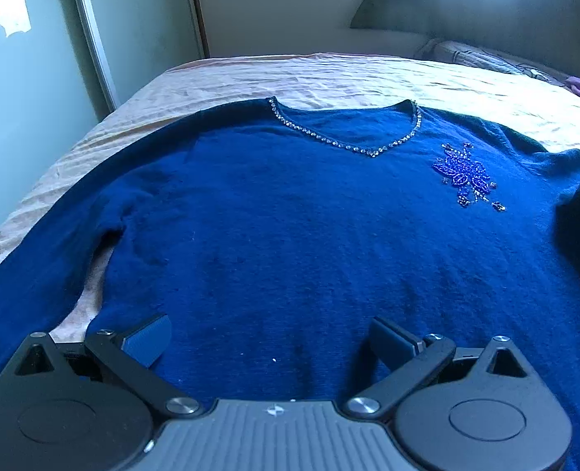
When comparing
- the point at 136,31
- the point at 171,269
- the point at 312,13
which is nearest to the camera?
the point at 171,269

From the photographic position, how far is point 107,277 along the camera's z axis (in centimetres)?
18.3

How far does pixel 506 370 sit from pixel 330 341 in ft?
0.298

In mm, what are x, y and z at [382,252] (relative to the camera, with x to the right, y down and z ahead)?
(60, 11, 192)

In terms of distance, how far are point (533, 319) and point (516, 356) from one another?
104 millimetres

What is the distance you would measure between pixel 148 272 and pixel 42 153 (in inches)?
27.35

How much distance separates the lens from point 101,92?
74.9cm

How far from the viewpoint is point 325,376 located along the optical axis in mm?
136

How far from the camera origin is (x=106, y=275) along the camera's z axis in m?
0.184

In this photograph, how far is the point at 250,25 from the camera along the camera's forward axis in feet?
4.083

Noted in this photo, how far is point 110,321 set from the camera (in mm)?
158

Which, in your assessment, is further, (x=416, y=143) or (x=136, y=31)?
(x=136, y=31)

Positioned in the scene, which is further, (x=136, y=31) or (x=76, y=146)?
(x=136, y=31)

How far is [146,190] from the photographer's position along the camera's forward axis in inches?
9.84

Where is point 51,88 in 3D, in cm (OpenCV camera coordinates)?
(-61.3, -39.0, 55.1)

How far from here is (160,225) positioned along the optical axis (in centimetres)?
21.8

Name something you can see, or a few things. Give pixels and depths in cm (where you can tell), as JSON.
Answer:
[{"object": "pale sliding wardrobe door", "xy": [9, 90]}, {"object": "beaded V-neckline", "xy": [373, 152], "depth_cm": 28.3}, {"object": "beaded flower", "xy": [463, 173], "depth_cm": 25.7}, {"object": "rounded headboard", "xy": [463, 3]}, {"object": "dark blue sweater", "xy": [278, 235], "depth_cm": 20.7}, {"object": "bed", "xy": [319, 74], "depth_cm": 49.9}]

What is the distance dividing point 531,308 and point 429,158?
0.177 metres
